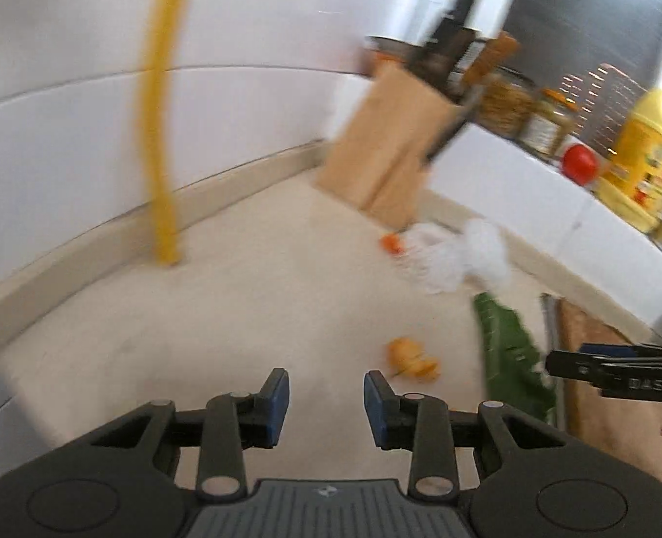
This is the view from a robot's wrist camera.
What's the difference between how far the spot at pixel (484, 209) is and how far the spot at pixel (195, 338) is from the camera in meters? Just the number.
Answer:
0.288
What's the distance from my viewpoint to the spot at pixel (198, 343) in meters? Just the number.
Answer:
0.251
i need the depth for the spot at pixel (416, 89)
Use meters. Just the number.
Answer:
0.399
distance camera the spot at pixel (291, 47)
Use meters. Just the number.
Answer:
0.380
